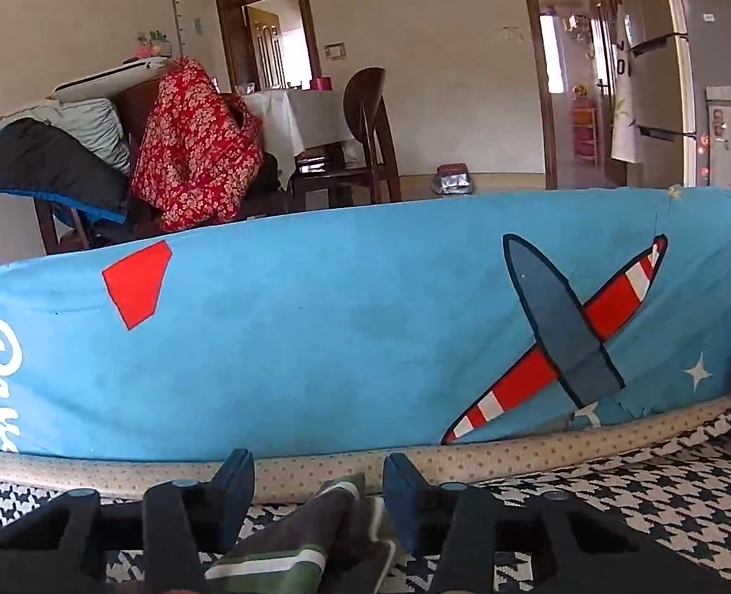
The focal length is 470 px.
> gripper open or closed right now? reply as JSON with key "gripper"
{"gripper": "open"}
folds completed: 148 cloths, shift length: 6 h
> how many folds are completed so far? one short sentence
148 cloths have been folded so far.
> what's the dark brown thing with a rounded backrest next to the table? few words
a wooden chair
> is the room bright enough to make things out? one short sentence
Yes, the room is lit well enough to see things clearly.
> is the point at (63, 113) more distant from the lens than the point at (519, 527)
Write 1 for yes and 0 for no.
1
> What's the range from the camera to the long blue bolster at (314, 342)?
31.1 centimeters
